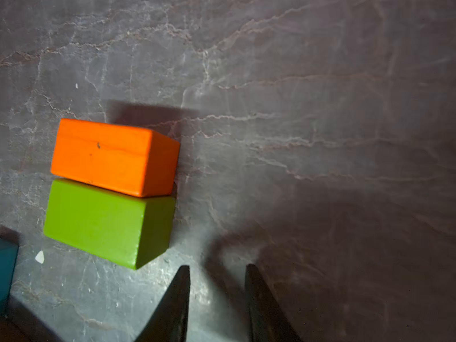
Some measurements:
Along the camera's viewing axis, the green block seen at x=119, y=226 is 9.1 cm out.
Measured end to end, the green block seen at x=119, y=226 is approximately 6.6 cm.
